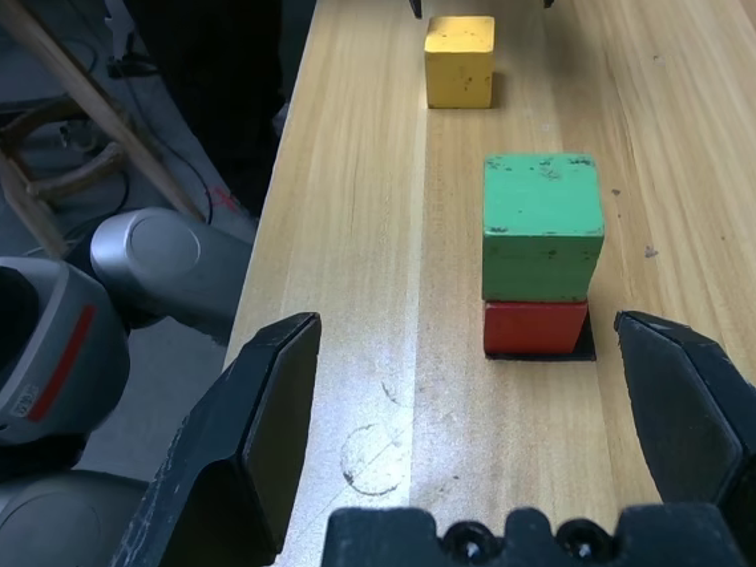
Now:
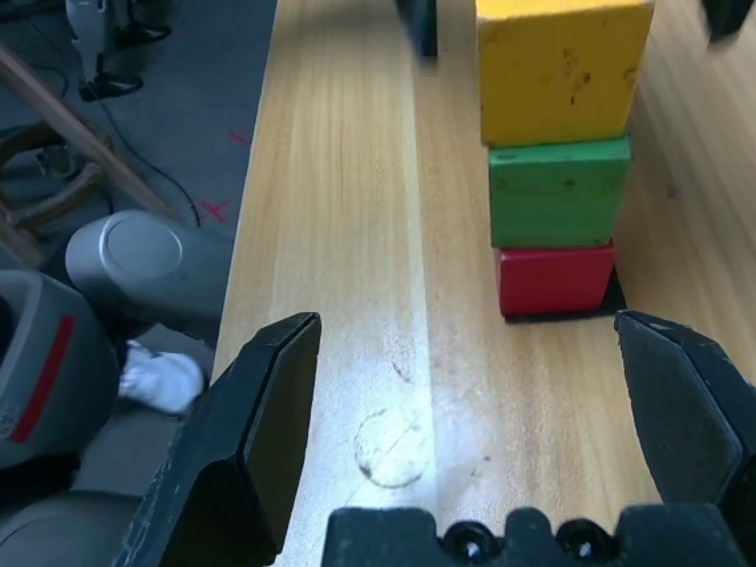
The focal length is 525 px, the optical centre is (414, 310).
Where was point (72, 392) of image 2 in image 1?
[86, 374]
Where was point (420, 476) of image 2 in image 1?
[396, 487]
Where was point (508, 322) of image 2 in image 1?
[488, 357]
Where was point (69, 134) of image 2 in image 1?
[95, 114]
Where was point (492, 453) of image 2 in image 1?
[461, 473]
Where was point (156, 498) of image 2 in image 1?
on the gripper
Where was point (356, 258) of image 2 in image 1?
[359, 284]
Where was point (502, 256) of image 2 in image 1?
[488, 305]
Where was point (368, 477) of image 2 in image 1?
[350, 483]
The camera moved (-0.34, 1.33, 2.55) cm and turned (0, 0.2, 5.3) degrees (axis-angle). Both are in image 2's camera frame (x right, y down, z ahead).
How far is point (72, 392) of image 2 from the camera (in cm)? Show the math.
In image 1: (86, 374)
Lens distortion: small
Corrected for the turn = (86, 374) rotated by (0, -0.2, -5.3) degrees = (91, 404)
Disparity in x = 91 - 72 = 19 px
Pixels from centre = 91 - 414 = -323 px
Depth = (focal length * move right - pixels from centre * move ahead) / disparity = (525 * (-0.34) - (-323) * 2.55) / 19 = (-178.5 - (-823.65)) / 19 = 645.15 / 19 = 34.0 cm
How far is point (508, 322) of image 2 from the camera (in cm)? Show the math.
In image 1: (488, 357)
Lens distortion: small
Corrected for the turn = (488, 357) rotated by (0, -0.2, -5.3) degrees = (490, 350)
Disparity in y = 350 - 322 = 28 px
Pixels from centre = 350 - 310 = 40 px
Depth = (focal length * move down - pixels from centre * move ahead) / disparity = (525 * 1.33 - 40 * 2.55) / 28 = (698.25 - 102) / 28 = 596.25 / 28 = 21.3 cm
